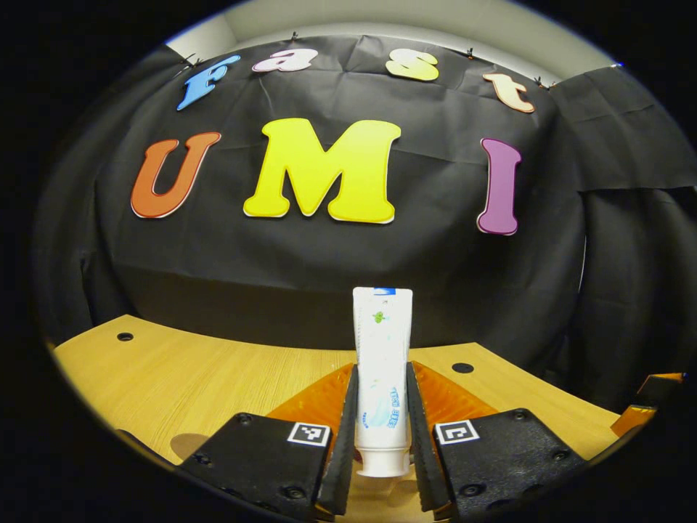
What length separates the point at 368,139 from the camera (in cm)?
49.6

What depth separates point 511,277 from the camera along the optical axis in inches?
21.09

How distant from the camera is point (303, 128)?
19.05 inches

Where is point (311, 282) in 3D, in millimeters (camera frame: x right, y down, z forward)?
(-84, 52, 511)

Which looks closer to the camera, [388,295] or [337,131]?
[388,295]

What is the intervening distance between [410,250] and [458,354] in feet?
1.111

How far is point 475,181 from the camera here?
1.675ft

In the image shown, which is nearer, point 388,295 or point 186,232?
point 388,295

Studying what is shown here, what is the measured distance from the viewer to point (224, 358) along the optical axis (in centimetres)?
41.7

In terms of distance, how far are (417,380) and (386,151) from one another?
549 millimetres

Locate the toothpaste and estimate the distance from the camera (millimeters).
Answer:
(382, 364), 114 millimeters

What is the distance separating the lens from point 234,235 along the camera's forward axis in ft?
1.584

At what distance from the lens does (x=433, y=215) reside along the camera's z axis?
20.65 inches

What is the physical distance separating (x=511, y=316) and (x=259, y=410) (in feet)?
2.229

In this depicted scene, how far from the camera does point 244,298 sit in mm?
493

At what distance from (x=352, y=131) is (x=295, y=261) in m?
0.382

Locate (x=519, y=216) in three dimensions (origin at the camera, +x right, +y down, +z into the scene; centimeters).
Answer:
(48.1, -15.4, 51.9)
